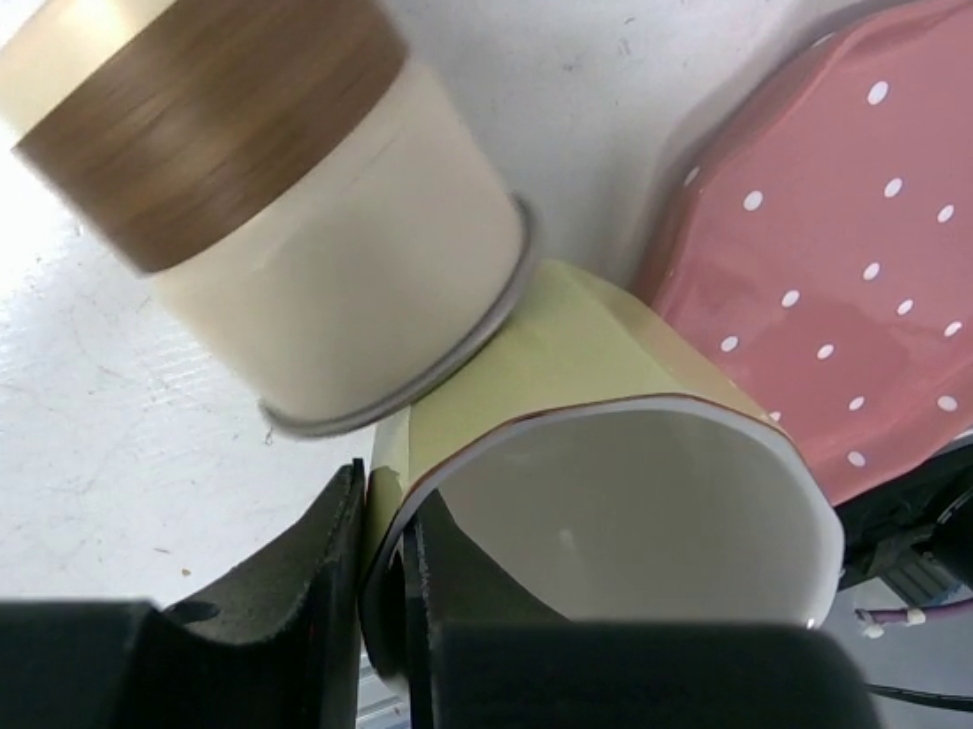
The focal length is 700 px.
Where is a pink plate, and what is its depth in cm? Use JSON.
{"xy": [816, 253], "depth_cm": 22.6}
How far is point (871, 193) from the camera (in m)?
0.22
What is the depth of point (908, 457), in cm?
28.7
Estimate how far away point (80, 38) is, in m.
0.10
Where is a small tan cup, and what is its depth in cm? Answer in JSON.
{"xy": [243, 124], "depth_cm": 10.3}
